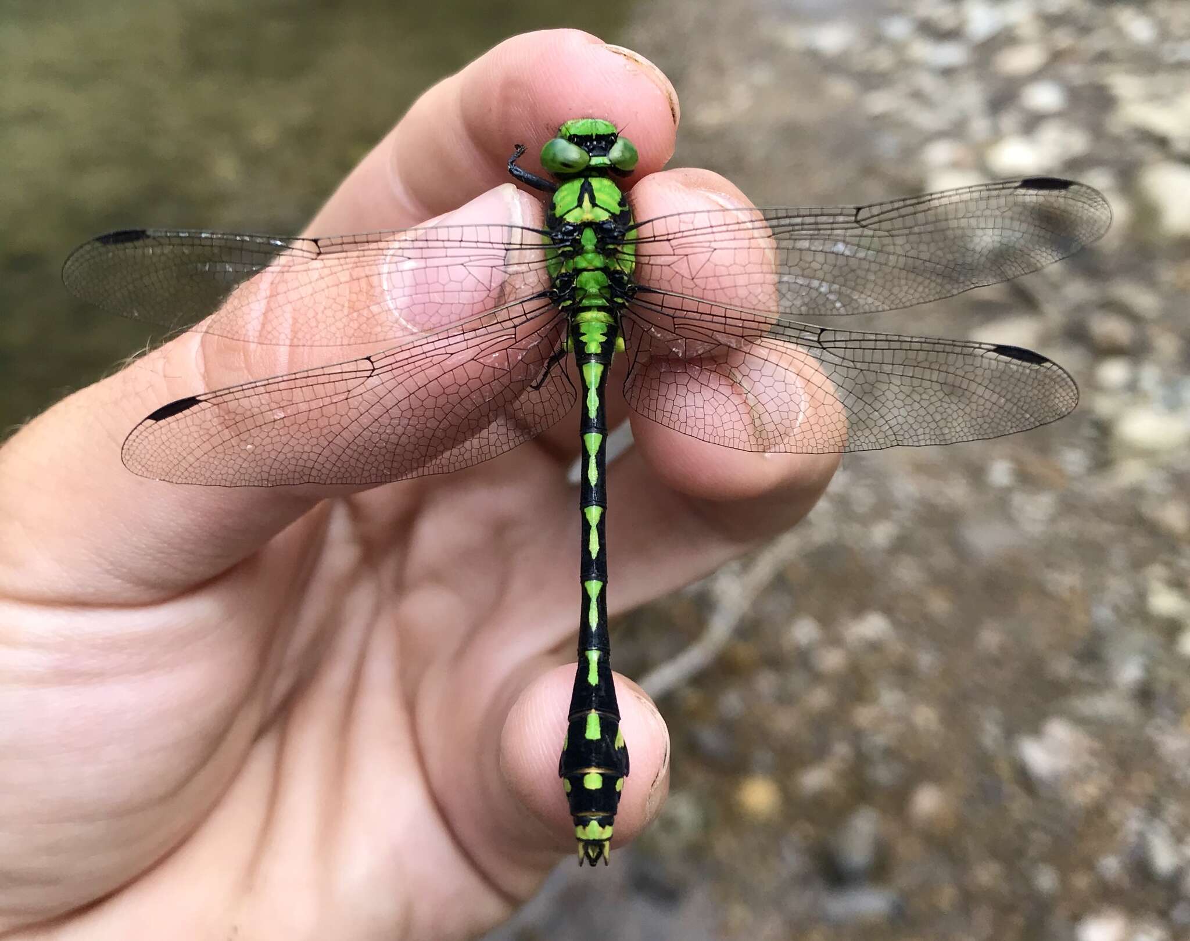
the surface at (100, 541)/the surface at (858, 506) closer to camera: the surface at (100, 541)
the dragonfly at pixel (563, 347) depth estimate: 7.5 centimetres
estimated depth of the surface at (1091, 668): 9.3 centimetres
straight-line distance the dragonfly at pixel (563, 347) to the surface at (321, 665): 3.2 centimetres
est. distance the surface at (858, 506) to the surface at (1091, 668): 2.9 centimetres
